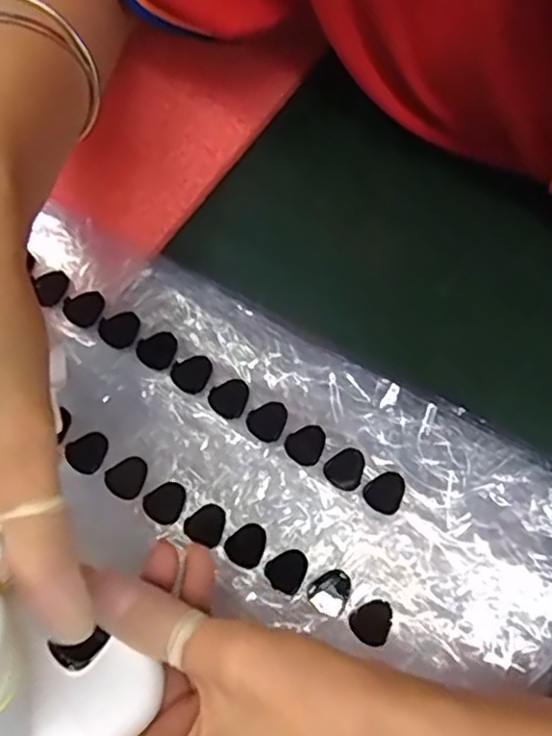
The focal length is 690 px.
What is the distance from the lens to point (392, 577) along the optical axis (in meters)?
0.271

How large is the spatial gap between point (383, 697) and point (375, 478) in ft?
0.367

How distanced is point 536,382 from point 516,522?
0.063m

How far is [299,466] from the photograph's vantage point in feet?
0.936

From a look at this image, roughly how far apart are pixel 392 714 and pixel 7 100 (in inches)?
8.49

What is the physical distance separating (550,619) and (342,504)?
0.094 m

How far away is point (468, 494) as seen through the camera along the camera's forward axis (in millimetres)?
284

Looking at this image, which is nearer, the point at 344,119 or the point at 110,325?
the point at 110,325

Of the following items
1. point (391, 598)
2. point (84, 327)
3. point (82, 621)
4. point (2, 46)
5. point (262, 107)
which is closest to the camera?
point (82, 621)

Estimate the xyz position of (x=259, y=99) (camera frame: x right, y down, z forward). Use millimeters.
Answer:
(-8, -130, 337)

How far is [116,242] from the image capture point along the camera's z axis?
0.319m

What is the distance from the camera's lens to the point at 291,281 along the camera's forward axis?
12.67 inches

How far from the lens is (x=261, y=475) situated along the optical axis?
28.6cm

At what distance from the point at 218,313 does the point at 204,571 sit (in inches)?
4.94

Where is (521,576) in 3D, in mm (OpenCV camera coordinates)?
(99, 84, 272)

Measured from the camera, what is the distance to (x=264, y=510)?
28.3cm

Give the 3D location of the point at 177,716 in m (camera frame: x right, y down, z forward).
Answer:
(-0.031, 0.108, 0.210)

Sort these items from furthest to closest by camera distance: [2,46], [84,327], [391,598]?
[84,327] > [391,598] > [2,46]

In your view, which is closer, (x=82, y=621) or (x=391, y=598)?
(x=82, y=621)

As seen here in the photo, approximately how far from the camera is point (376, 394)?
297mm

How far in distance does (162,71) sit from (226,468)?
0.647ft

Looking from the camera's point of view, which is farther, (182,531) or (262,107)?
(262,107)

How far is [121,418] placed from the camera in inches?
11.73
